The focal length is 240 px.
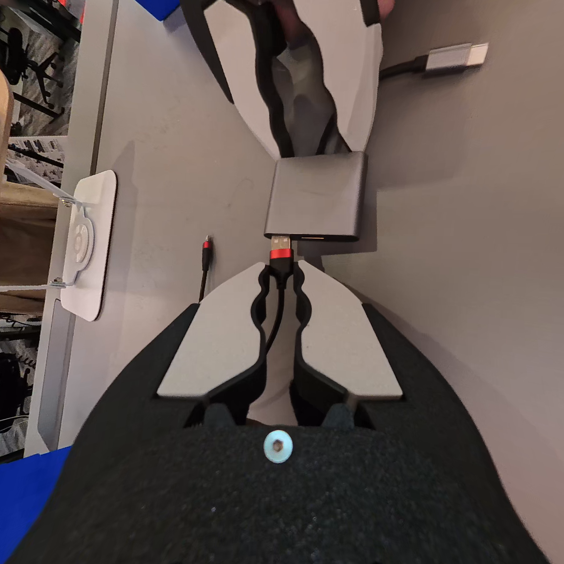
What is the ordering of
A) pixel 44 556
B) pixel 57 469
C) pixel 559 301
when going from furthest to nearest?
pixel 57 469, pixel 559 301, pixel 44 556

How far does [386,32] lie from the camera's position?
0.483ft

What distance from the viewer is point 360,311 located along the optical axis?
0.297 feet

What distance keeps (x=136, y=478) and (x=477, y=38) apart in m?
0.220

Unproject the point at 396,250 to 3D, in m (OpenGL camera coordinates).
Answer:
(0.065, 0.018, -0.135)

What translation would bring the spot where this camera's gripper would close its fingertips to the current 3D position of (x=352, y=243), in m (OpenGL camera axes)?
(0.046, 0.015, -0.006)

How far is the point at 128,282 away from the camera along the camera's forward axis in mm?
304

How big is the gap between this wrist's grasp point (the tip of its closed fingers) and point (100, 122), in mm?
469

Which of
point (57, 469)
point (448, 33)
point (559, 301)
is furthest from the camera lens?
point (57, 469)

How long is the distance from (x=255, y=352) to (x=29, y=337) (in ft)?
9.230

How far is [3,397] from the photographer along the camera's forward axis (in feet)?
5.965

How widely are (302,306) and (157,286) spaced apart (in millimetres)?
225

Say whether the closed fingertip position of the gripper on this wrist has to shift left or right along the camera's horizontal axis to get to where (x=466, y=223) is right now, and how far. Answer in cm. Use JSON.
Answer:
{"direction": "right", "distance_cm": 9.3}

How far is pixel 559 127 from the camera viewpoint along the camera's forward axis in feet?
0.338

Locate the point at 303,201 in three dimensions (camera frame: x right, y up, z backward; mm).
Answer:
(13, 48, -140)

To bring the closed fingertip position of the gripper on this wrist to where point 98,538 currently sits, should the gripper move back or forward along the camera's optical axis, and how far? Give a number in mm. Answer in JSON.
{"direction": "back", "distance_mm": 105}

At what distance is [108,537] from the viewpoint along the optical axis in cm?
3.8

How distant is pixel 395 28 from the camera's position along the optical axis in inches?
5.66

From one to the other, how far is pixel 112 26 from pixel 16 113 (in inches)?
264.11

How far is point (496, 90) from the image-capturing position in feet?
0.379

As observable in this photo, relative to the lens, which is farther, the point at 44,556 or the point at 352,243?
the point at 352,243

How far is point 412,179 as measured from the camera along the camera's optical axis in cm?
13.3

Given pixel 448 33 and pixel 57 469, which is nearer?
pixel 448 33

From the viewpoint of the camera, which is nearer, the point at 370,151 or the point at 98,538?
the point at 98,538

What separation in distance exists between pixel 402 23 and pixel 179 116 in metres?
0.229

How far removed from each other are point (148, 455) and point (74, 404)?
0.462m

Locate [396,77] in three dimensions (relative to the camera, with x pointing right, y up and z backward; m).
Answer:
(0.069, 0.122, -0.142)
